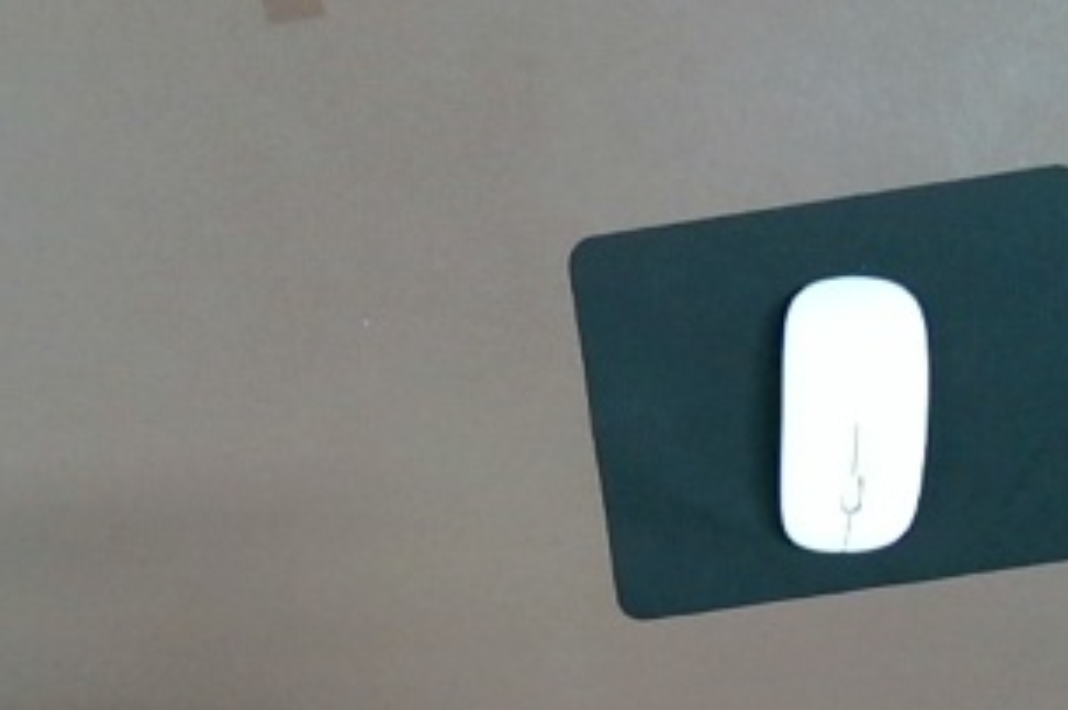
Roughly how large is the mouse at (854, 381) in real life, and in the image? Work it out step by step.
Real span ≈ 11.1 cm
Opposite edges: (854, 278), (854, 550)
Span in the image = 550 - 278 = 272 px
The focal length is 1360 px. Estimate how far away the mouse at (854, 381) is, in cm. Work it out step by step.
Depth = focal length × real span / span in the image = 1360 × 11.1 / 272 = 55.5 cm
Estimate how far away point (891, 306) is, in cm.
54.1
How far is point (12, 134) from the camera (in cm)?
55.3
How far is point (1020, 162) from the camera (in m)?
0.542
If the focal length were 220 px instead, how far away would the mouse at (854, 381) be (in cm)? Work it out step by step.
Depth = focal length × real span / span in the image = 220 × 11.1 / 272 = 9.0 cm
